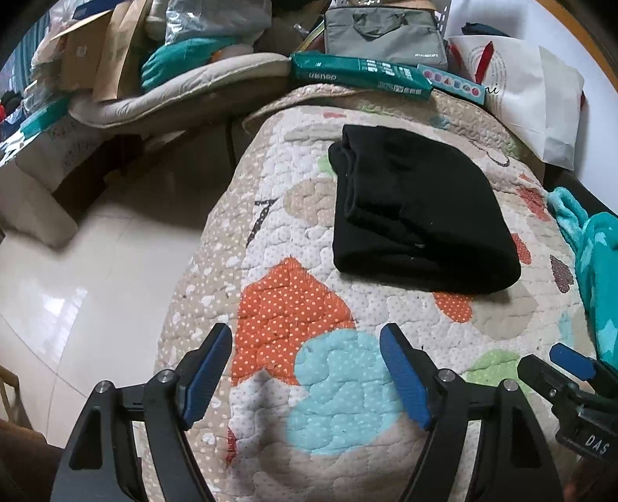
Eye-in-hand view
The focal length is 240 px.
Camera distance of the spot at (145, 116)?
Approximately 40.2 cm
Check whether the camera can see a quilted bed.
Yes
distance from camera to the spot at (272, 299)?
Approximately 17.2 cm
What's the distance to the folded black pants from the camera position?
Approximately 16.6 cm
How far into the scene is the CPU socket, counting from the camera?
Not visible
